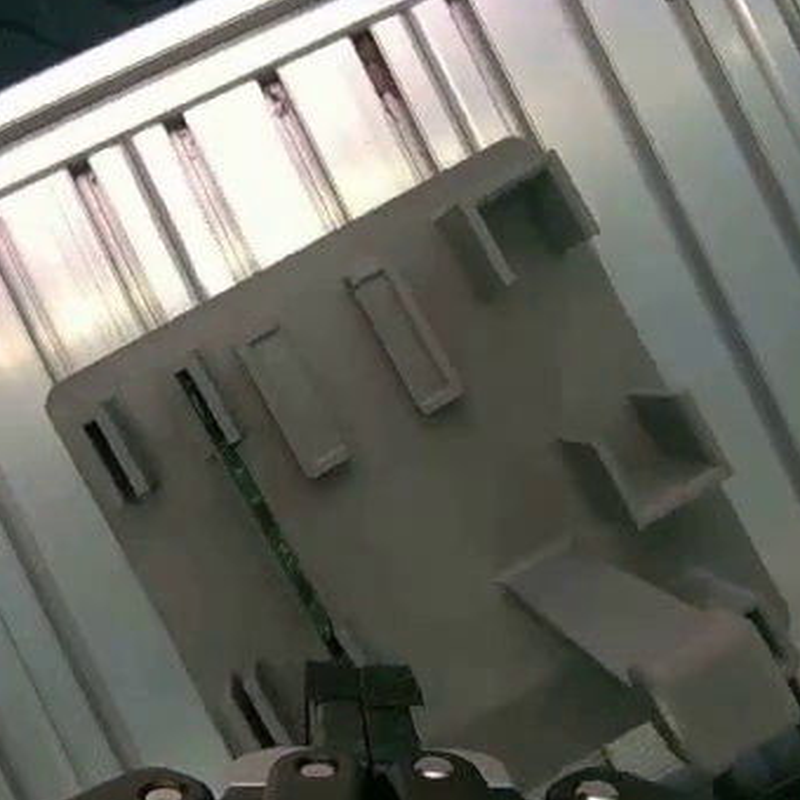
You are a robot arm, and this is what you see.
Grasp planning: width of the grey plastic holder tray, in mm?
About 201 millimetres
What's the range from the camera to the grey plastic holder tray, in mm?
About 346 millimetres
